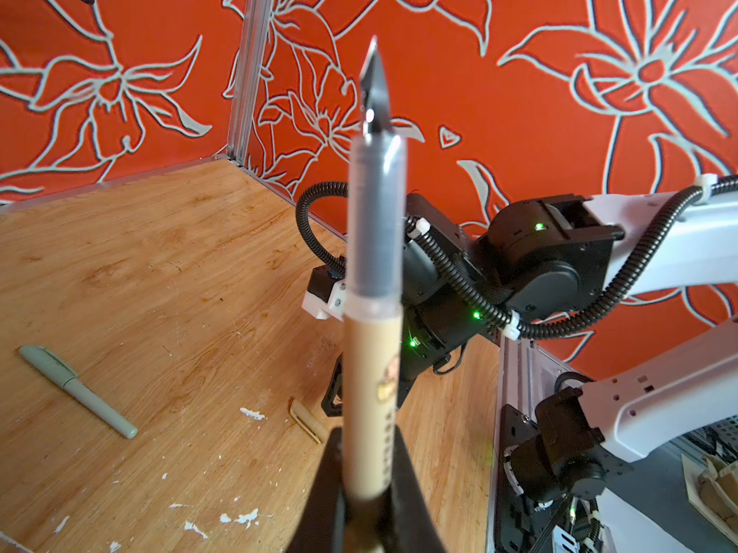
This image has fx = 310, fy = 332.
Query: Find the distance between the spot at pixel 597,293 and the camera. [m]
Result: 0.214 metres
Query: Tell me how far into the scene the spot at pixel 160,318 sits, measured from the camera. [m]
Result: 0.380 metres
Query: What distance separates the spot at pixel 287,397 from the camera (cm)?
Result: 38.2 centimetres
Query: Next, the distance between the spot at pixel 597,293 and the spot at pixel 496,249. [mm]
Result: 70 millimetres
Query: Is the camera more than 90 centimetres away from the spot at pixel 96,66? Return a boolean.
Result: false
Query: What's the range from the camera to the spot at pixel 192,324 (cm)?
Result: 39.3 centimetres
